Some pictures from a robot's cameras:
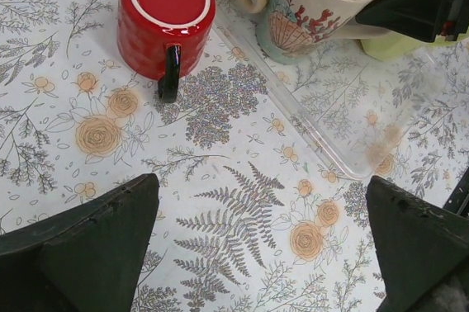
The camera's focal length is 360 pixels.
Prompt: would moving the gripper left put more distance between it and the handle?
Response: no

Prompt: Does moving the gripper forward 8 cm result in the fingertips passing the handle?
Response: no

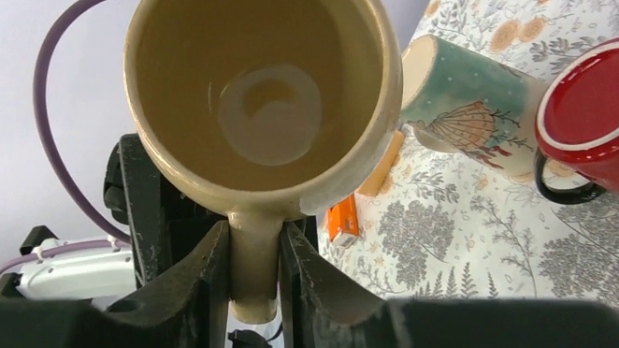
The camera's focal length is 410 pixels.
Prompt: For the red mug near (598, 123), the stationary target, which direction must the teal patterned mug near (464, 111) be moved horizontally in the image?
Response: right

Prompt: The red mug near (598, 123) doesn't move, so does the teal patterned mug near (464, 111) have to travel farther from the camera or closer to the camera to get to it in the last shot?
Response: closer

